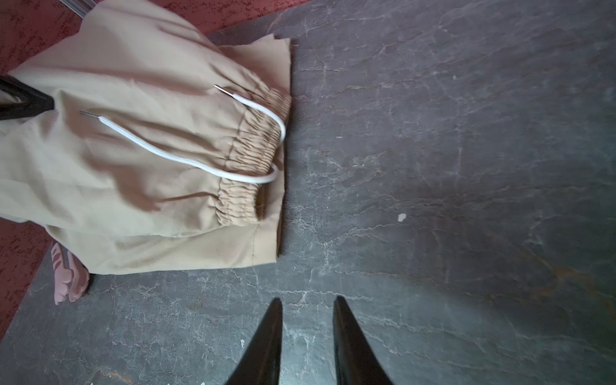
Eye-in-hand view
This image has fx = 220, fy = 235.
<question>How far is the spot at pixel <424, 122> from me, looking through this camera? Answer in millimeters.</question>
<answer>That's 195 mm.</answer>
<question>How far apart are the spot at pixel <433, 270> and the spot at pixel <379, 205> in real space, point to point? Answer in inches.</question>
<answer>About 2.4 in, straight-line.</answer>
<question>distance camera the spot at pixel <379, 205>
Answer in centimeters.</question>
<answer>Maybe 19.0 cm.</answer>
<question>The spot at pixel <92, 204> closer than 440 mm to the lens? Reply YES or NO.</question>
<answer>YES.</answer>
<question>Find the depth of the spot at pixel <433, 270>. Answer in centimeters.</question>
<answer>Roughly 15.9 cm from the viewpoint.</answer>
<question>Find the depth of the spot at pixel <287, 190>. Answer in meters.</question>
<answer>Estimated at 0.236 m.</answer>
